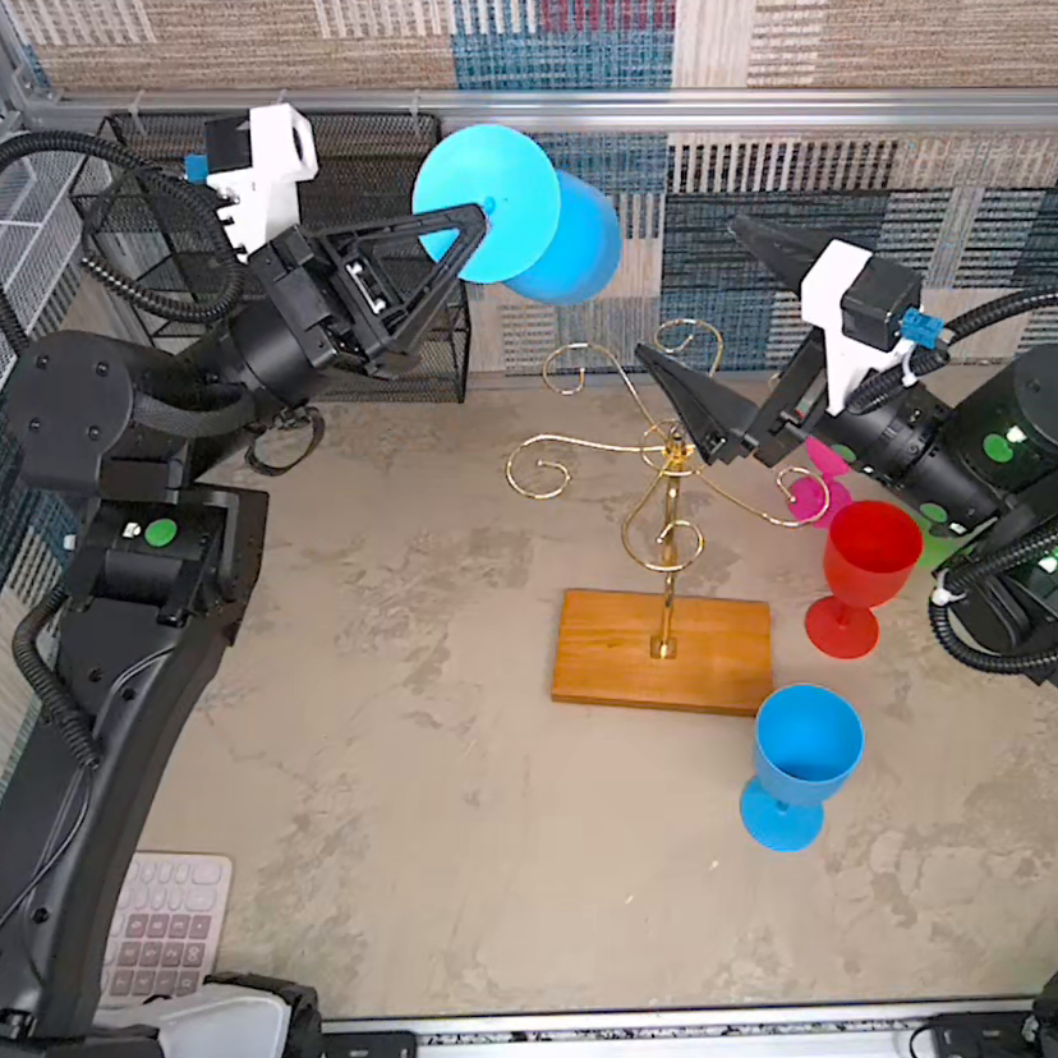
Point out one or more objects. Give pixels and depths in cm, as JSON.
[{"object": "red wine glass", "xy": [869, 562], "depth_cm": 85.4}]
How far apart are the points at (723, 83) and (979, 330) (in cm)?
61.6
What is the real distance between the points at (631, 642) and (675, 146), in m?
0.521
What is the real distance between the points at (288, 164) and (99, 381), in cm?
14.6
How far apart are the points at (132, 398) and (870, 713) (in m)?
0.755
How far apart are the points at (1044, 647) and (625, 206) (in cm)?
72.6
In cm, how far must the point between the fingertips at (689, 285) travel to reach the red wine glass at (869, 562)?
40.7
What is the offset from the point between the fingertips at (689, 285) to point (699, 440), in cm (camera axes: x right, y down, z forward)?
0.6, 8.7, -0.1
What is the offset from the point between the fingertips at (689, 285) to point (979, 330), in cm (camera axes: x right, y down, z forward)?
12.2, 4.0, -10.3
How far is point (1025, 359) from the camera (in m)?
0.453
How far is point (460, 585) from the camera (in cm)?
104.1
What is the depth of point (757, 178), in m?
1.058
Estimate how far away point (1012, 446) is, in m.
0.453
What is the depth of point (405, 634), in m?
1.003
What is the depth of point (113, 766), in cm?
43.0
